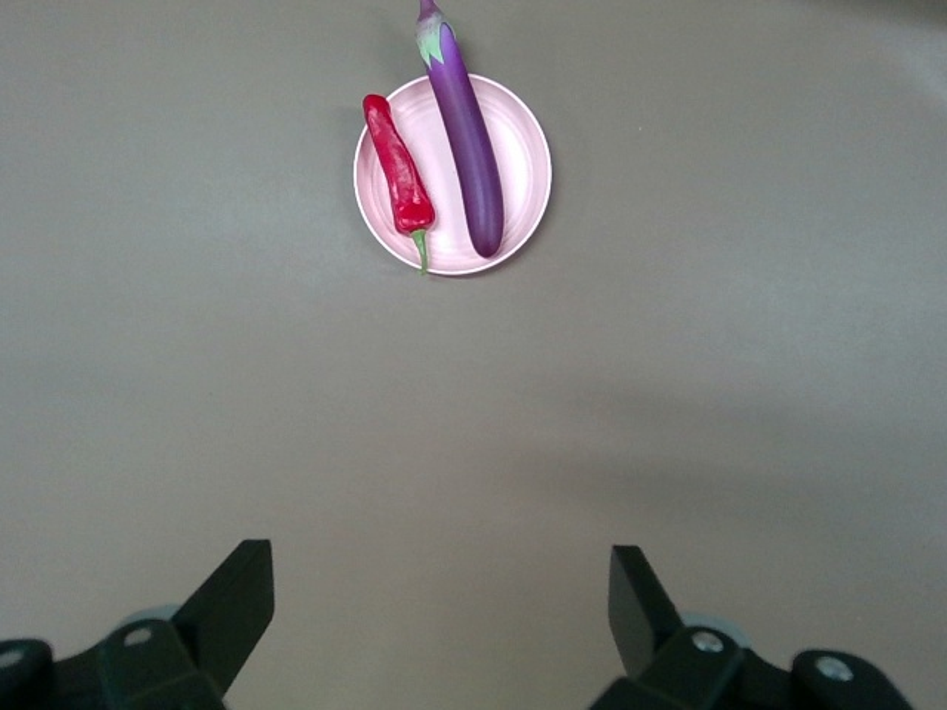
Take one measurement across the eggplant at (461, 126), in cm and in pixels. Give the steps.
Physical span ~ 3.7 cm
Endpoints: (445, 131), (483, 121)
Span in the image = sqrt((483 - 445)**2 + (131 - 121)**2) = 39 px
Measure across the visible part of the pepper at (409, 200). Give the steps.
Physical span ~ 16.2 cm
Endpoints: (380, 96), (427, 261)
Span in the image = sqrt((427 - 380)**2 + (261 - 96)**2) = 172 px
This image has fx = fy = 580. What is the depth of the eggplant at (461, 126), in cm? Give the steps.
Distance = focal length * physical span / span in the image = 580 * 3.7 / 39 = 55.0 cm
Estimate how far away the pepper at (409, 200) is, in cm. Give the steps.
Distance = focal length * physical span / span in the image = 580 * 16.2 / 172 = 54.6 cm
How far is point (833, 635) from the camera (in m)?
0.636
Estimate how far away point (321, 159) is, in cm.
60.2
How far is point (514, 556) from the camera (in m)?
0.637
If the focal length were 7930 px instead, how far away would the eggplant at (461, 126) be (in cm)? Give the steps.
Distance = focal length * physical span / span in the image = 7930 * 3.7 / 39 = 752.3 cm
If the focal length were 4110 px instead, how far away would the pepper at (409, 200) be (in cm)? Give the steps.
Distance = focal length * physical span / span in the image = 4110 * 16.2 / 172 = 387.1 cm
